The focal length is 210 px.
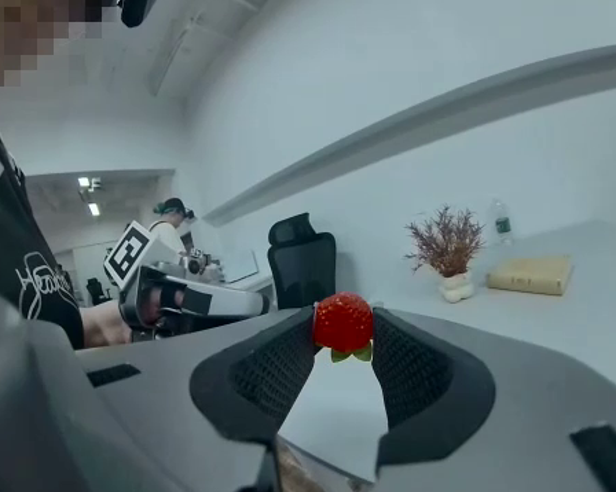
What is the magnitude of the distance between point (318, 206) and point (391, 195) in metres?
0.526

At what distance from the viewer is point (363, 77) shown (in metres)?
0.817

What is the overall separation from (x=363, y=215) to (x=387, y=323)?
115.5 centimetres

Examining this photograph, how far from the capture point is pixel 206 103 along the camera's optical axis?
1.912m

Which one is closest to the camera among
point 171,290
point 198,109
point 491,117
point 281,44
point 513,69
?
point 171,290

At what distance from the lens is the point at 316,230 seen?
146.4 cm

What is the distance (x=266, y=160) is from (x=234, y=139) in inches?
20.31

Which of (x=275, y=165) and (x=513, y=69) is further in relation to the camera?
(x=275, y=165)

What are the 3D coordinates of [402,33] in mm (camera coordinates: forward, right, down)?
(615, 420, -1018)

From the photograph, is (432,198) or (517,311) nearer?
(517,311)

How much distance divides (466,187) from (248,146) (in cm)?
155.7

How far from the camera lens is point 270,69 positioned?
1.215 meters

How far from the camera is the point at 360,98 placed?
33.90 inches

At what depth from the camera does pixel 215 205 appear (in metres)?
2.106

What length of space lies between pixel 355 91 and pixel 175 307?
3.771 feet

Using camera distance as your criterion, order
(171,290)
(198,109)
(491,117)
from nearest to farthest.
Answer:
(171,290) → (491,117) → (198,109)

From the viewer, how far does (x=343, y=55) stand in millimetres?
846

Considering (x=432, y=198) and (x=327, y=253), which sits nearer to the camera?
(x=432, y=198)

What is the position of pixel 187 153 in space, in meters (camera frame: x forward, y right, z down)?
(2.411, -1.609, -1.138)

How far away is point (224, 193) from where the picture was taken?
1920mm

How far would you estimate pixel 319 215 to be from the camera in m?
1.412

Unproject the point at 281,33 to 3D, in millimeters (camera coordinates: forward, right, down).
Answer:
(1070, -273, -1534)

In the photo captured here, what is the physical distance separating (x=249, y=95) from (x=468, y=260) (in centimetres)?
183.5
